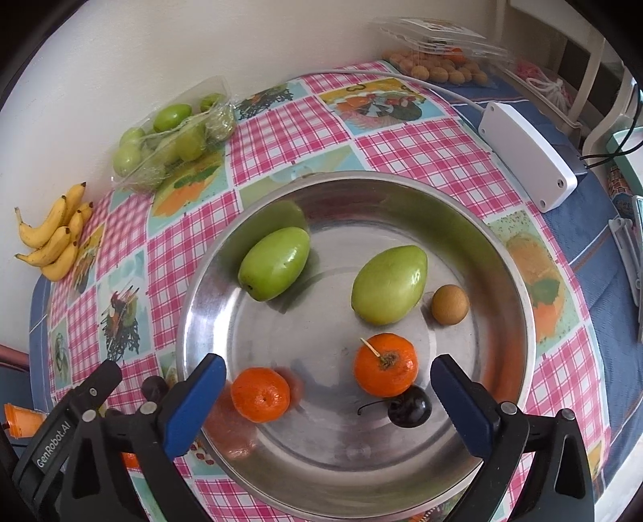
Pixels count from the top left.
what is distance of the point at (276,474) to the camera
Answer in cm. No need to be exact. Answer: approx. 13 cm
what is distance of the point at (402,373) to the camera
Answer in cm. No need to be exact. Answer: approx. 12 cm
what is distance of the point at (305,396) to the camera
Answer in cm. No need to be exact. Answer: approx. 16 cm
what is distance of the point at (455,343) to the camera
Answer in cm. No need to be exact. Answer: approx. 15 cm
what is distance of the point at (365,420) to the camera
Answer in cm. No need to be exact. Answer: approx. 14 cm
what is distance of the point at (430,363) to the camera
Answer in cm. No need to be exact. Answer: approx. 15 cm
